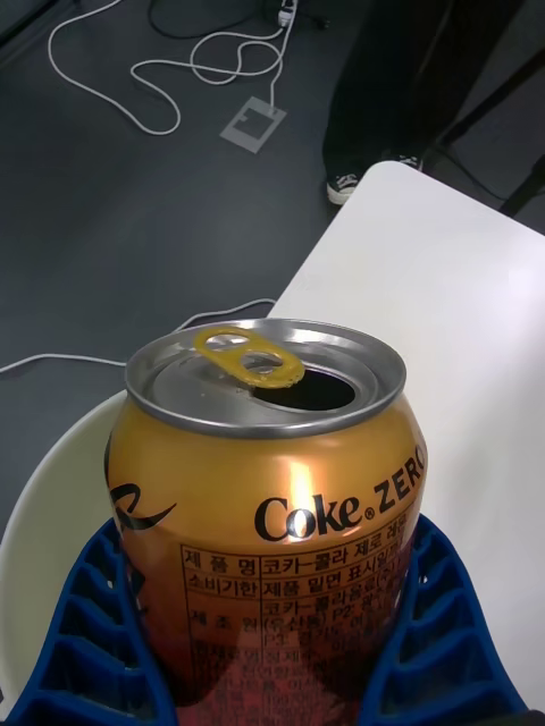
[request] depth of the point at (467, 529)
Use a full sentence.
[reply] From where the picture was taken, the point at (467, 529) is about 459 mm away.
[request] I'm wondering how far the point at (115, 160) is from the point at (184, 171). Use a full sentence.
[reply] Going straight from the point at (184, 171) to the point at (115, 160) covers 245 mm.
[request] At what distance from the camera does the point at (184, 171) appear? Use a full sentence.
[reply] From the lens, the point at (184, 171) is about 1540 mm away.
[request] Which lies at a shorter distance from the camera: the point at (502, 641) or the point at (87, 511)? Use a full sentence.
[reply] Between the point at (502, 641) and the point at (87, 511), the lens is nearest to the point at (87, 511).
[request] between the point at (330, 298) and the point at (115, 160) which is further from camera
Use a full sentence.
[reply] Depth comparison of the point at (330, 298) and the point at (115, 160): the farther is the point at (115, 160).
